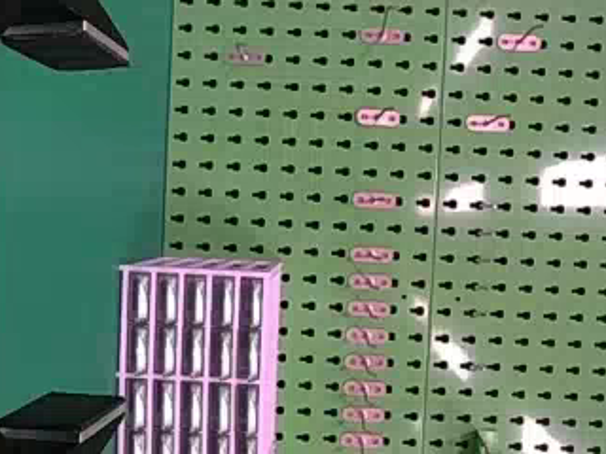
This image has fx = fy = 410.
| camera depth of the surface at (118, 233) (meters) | 0.61 |
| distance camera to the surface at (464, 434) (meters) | 0.74 |
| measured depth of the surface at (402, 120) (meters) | 0.76 |
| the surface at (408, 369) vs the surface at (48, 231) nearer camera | surface at (48, 231) |
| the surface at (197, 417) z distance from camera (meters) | 0.61 |
